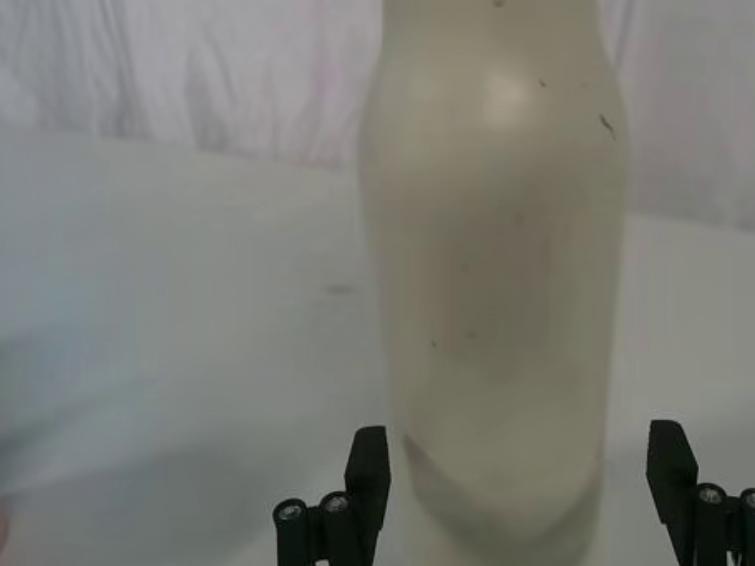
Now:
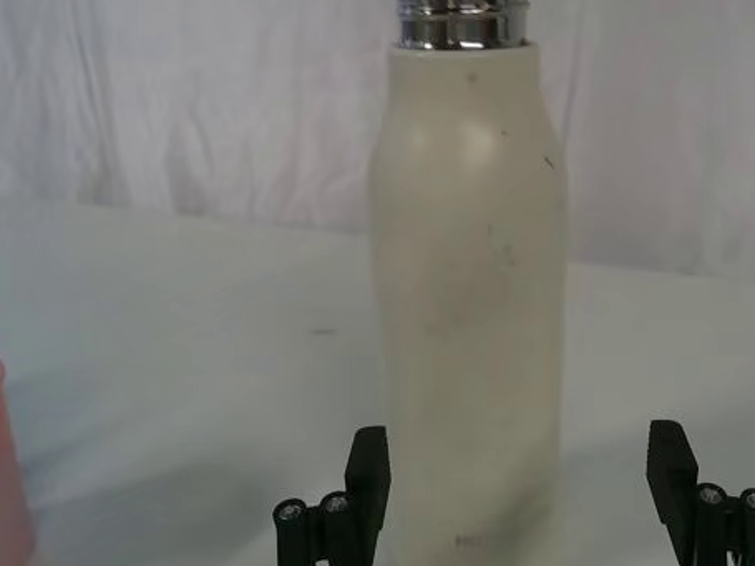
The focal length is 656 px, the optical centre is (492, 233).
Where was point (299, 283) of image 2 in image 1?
[318, 230]
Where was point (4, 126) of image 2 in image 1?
[21, 50]
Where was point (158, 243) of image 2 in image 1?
[174, 180]
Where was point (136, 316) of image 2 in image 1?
[142, 265]
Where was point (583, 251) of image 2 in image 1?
[634, 200]
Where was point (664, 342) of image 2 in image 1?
[728, 317]
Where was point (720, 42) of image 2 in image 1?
out of view
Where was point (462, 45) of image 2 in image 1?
out of view
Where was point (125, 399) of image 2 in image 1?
[120, 363]
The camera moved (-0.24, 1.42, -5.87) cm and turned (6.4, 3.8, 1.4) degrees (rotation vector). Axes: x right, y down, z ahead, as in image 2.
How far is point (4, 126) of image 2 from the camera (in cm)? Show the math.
In image 1: (21, 50)
Lens distortion: small
Corrected for the turn = (21, 50) rotated by (-6.4, -3.8, -1.4) degrees = (-39, 132)
Disparity in x = -39 - 4 = -43 px
Pixels from centre = -39 - 492 = -531 px
Depth = (focal length * move right - pixels from centre * move ahead) / disparity = (656 * (-0.24) - (-531) * (-5.87)) / (-43) = (-157.44 - 3116.97) / (-43) = -3274.41 / (-43) = 76.1 cm
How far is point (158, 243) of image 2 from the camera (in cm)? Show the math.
In image 1: (174, 180)
Lens distortion: small
Corrected for the turn = (174, 180) rotated by (-6.4, -3.8, -1.4) degrees = (119, 261)
Disparity in x = 119 - 158 = -39 px
Pixels from centre = 119 - 492 = -373 px
Depth = (focal length * move right - pixels from centre * move ahead) / disparity = (656 * (-0.24) - (-373) * (-5.87)) / (-39) = (-157.44 - 2189.51) / (-39) = -2346.95 / (-39) = 60.2 cm
